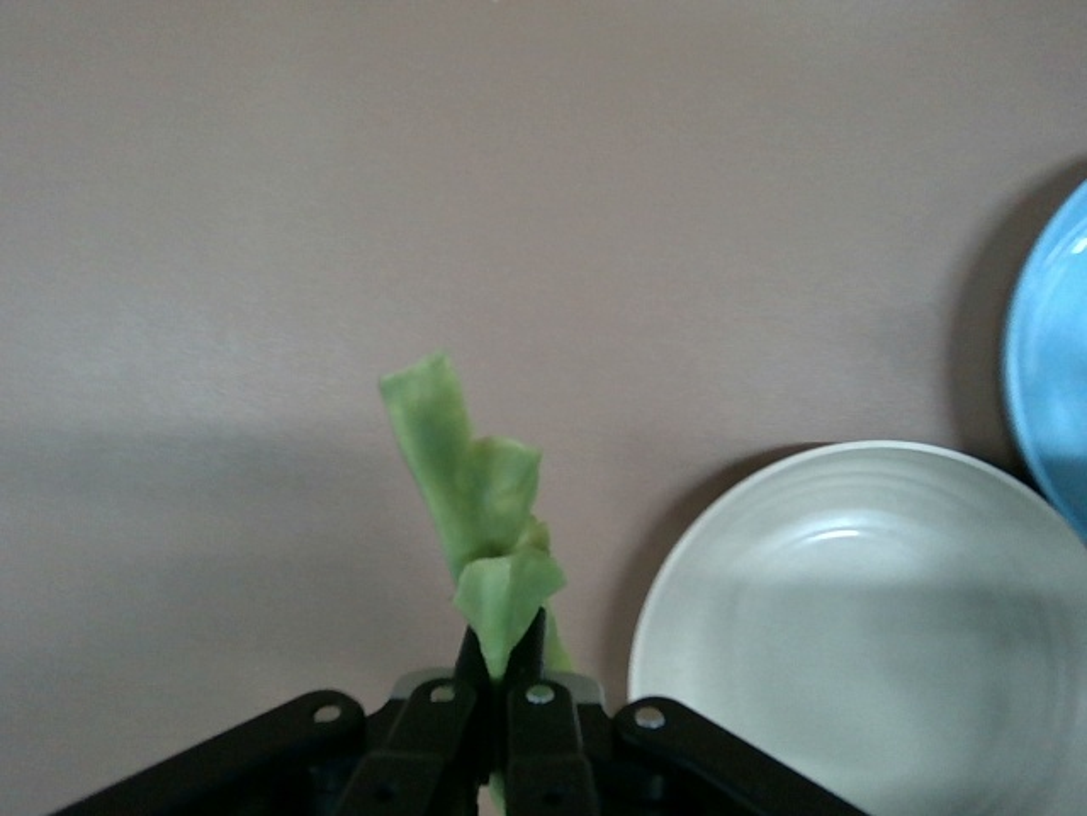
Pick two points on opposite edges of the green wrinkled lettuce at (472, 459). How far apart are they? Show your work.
True size: about 6.0 cm
Opposite edges: (435, 354), (530, 623)
Size in the image = sqrt((530 - 435)^2 + (623 - 354)^2) = 285 px
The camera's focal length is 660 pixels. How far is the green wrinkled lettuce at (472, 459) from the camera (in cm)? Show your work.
Distance = focal length * true size / size in the image = 660 * 6.0 / 285 = 13.9 cm
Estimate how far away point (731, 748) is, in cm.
10.2
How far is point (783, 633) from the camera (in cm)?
27.2
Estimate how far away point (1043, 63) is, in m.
0.284
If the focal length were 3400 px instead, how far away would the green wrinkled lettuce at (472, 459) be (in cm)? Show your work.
Distance = focal length * true size / size in the image = 3400 * 6.0 / 285 = 71.6 cm
